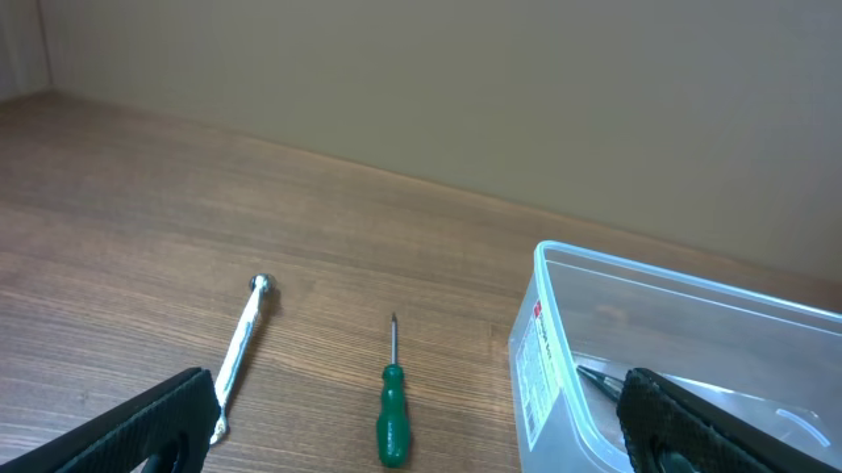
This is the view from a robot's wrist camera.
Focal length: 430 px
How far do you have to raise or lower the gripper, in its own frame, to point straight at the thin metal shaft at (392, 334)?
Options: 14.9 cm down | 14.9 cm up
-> 14.9 cm down
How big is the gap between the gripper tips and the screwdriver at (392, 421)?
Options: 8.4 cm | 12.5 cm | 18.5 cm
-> 18.5 cm
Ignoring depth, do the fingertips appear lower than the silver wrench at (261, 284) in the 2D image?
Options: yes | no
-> yes
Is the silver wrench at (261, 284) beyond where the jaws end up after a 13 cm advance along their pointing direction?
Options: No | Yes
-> Yes
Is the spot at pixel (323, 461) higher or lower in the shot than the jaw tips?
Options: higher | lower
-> lower
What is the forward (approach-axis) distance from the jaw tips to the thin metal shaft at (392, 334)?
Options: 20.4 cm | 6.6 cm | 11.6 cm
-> 20.4 cm
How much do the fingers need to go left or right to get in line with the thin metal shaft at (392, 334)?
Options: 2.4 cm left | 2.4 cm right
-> 2.4 cm left
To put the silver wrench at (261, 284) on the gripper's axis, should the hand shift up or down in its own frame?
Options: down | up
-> down
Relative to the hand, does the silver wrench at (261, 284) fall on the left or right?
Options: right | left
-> left
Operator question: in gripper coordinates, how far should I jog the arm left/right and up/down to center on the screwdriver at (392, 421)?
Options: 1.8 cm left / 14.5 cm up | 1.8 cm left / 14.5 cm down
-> 1.8 cm left / 14.5 cm down
